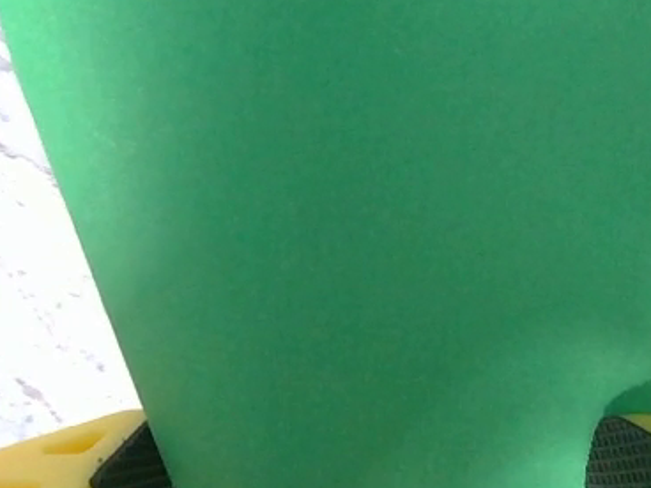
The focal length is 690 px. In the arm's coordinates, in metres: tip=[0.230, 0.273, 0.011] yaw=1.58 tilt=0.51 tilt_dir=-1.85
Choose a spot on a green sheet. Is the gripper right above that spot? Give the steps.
Green sheet: pixel (459, 78)
Going straight down, the gripper lands at: (401, 433)
Offset right in the picture ≈ 0.008 m
Offset up in the picture ≈ 0.049 m
Picture right, in the arm's axes = (cos(yaw), sin(yaw)) = (cos(1.58), sin(1.58)) = (-0.009, 1.000)
Picture up, in the arm's axes = (-sin(yaw), cos(yaw)) = (-1.000, -0.009)
Move = offset right · picture right + offset up · picture up = 0.008 · (-0.009, 1.000) + 0.049 · (-1.000, -0.009) = (-0.049, 0.008) m
Goal = tip + move = (0.230, 0.273) + (-0.049, 0.008) = (0.181, 0.281) m
Length of the move = √((-0.049)² + 0.008²) = 0.050 m
Lined up (within 0.02 m)? 0.050 ≥ 0.02, so no
